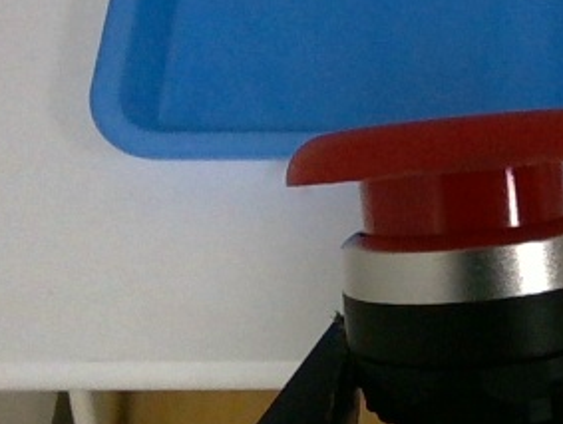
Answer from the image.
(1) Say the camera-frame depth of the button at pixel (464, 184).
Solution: About 3 inches.
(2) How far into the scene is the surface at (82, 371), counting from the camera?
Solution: About 15 inches.
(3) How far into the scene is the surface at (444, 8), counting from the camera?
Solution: About 16 inches.
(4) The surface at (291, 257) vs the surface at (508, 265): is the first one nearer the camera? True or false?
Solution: False.
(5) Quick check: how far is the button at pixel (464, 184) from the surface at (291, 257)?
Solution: About 12 inches.
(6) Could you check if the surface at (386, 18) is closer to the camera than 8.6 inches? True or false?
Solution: False.
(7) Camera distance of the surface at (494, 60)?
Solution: About 16 inches.
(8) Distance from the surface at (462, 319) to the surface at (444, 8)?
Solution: About 14 inches.
